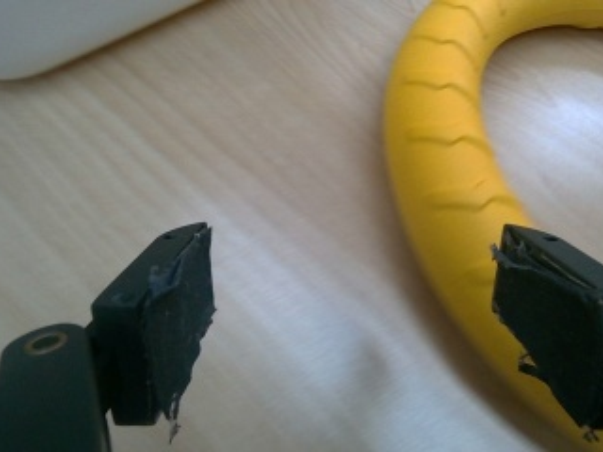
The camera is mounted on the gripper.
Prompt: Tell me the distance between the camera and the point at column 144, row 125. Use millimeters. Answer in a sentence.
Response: The point at column 144, row 125 appears at a camera distance of 187 millimetres.

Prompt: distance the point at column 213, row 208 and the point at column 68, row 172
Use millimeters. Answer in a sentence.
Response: A straight line from the point at column 213, row 208 to the point at column 68, row 172 would be 62 millimetres long.

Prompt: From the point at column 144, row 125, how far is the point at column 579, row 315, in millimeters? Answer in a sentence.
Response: The direct distance between the point at column 144, row 125 and the point at column 579, row 315 works out to 179 millimetres.

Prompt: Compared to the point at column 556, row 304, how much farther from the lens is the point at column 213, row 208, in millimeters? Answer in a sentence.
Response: How much farther the point at column 213, row 208 is than the point at column 556, row 304 from the camera: 99 millimetres.

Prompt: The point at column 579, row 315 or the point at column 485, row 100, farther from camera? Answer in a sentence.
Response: Checking the point at column 579, row 315 against the point at column 485, row 100, the farther from the camera turns out to be the point at column 485, row 100.

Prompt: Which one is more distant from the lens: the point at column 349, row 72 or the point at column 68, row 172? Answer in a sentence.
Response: Between the point at column 349, row 72 and the point at column 68, row 172, the greater distance from the camera belongs to the point at column 349, row 72.

